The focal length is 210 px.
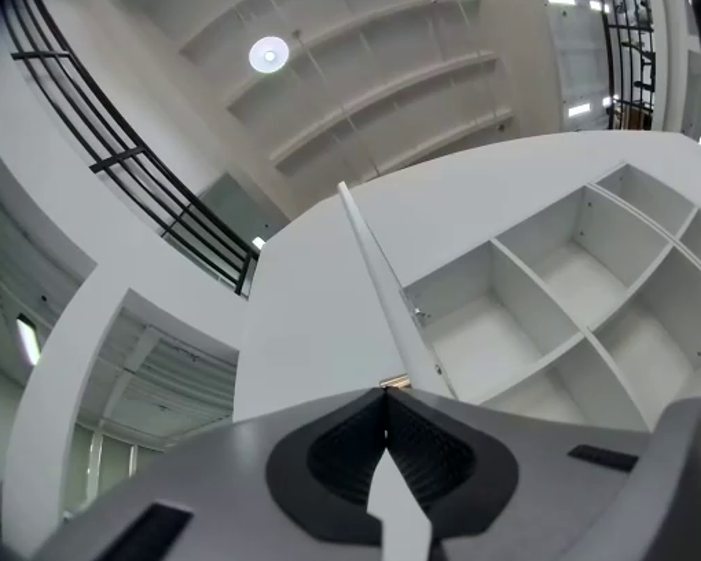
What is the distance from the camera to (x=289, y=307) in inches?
47.06

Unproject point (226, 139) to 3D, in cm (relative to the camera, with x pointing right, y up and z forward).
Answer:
(-192.8, 210.8, 264.8)

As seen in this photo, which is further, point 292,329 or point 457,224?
point 292,329

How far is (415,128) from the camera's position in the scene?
353.3cm

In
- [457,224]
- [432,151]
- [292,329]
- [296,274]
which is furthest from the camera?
[432,151]

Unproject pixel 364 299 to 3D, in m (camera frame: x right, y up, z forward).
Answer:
(0.062, -0.081, 0.900)

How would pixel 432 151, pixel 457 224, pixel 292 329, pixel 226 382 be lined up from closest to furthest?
pixel 457 224, pixel 292 329, pixel 226 382, pixel 432 151

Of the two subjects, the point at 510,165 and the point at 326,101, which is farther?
the point at 326,101

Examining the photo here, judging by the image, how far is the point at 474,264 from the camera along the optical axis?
0.504m

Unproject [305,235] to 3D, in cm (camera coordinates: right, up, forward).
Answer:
(-36.9, 36.6, 170.0)

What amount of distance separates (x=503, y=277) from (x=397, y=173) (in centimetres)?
137.5

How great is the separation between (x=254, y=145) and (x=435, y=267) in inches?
173.68

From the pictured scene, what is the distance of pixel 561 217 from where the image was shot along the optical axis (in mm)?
433

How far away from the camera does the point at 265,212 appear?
3.226m

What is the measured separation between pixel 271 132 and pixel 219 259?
301.6cm

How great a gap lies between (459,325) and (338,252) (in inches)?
33.05

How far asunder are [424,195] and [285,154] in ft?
11.949

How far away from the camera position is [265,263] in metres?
1.841

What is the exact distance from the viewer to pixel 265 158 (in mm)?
3642

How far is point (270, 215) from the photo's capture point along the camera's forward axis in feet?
10.713

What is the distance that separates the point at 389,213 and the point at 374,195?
362 mm

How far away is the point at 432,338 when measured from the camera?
0.626 metres

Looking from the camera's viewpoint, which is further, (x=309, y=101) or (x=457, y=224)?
(x=309, y=101)
